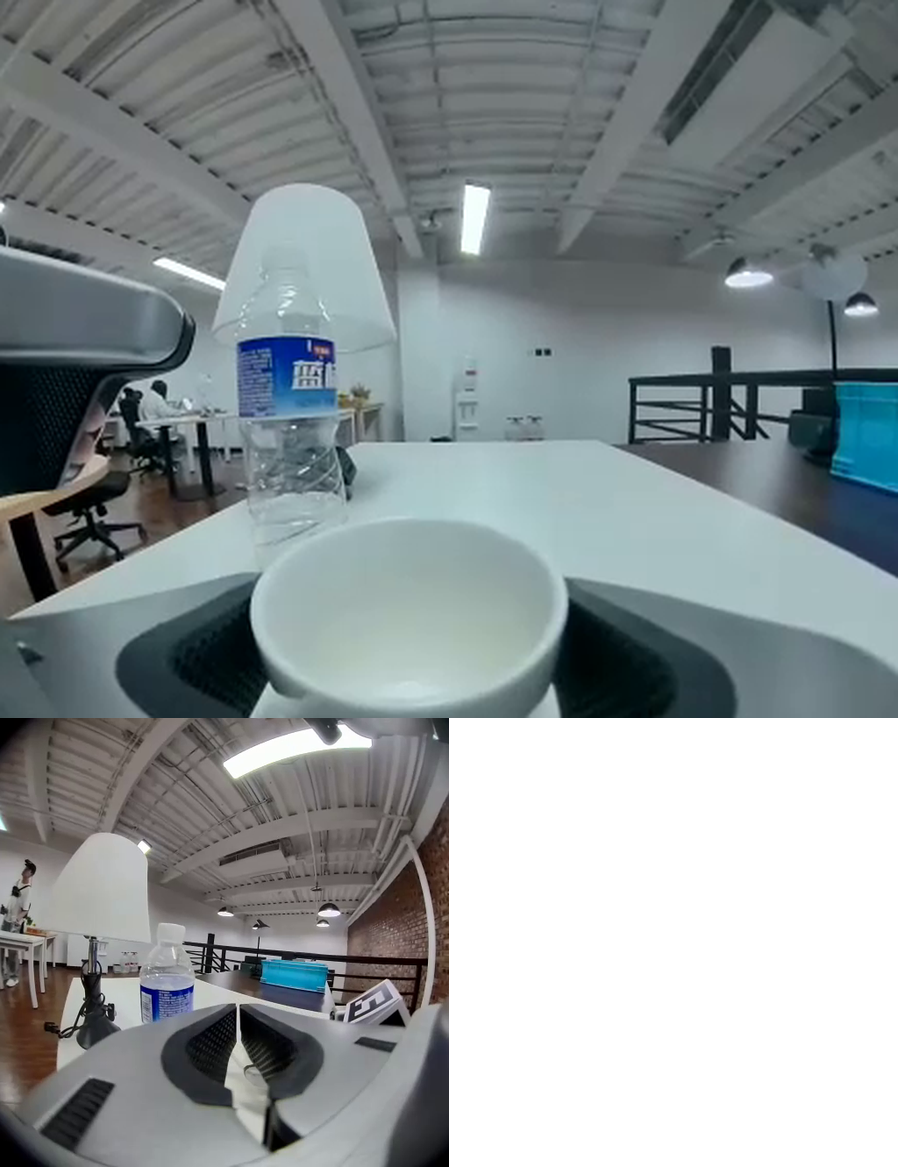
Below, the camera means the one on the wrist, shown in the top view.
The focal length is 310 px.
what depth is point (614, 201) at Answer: 319 cm.
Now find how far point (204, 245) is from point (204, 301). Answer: 121 cm.
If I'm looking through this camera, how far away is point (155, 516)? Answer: 148 cm.
